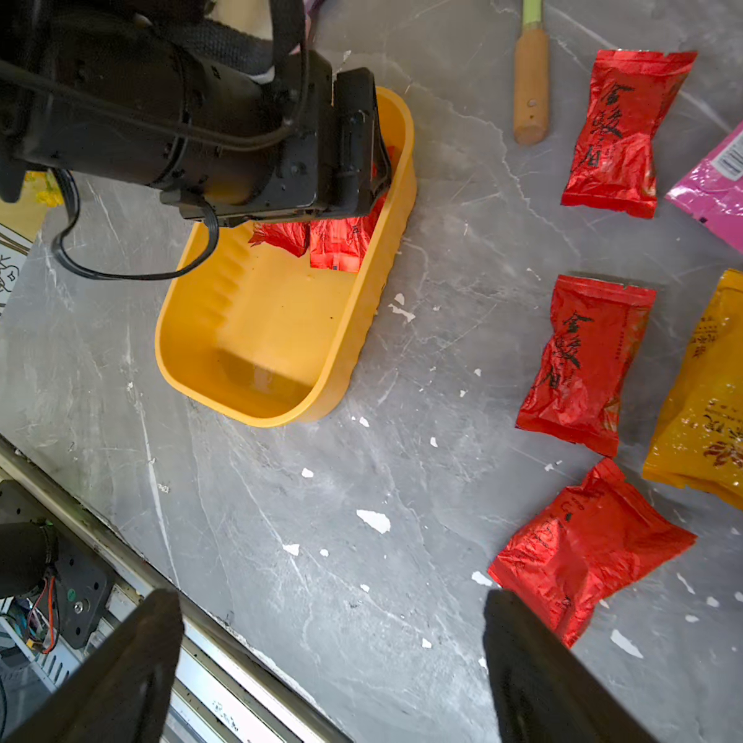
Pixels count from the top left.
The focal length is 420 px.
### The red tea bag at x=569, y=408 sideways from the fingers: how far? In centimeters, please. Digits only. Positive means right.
14.5

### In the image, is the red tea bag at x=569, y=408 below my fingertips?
No.

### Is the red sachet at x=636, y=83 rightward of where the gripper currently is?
Yes.

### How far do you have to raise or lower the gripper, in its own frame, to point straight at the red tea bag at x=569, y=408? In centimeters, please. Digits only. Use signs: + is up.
-4.0

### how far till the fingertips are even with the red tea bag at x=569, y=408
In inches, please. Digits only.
6.0

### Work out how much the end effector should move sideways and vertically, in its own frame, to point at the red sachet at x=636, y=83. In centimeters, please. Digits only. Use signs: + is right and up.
[19.2, 12.3]

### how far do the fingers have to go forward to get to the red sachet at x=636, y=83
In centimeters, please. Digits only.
24.6

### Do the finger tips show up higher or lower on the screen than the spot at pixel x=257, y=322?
Lower.

